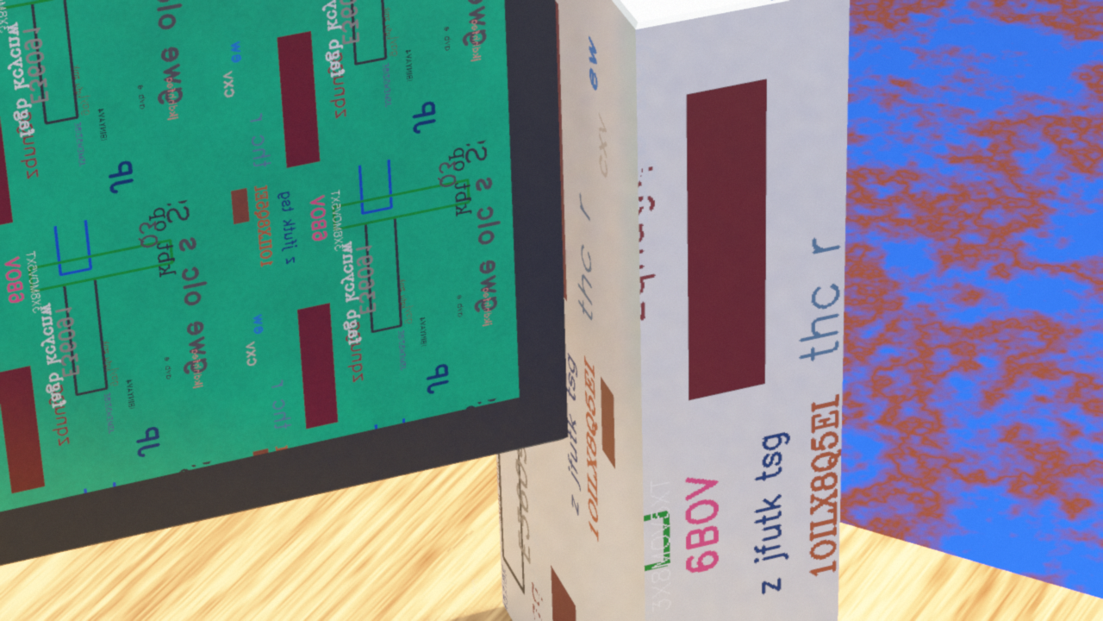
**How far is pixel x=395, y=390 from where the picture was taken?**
Around 63.0 centimetres

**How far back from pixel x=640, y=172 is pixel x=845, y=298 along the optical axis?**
Around 194.8 centimetres

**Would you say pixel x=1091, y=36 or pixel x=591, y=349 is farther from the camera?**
Pixel x=1091, y=36

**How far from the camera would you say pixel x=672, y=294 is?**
Around 62.6 centimetres

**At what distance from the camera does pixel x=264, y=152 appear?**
Around 59.7 centimetres

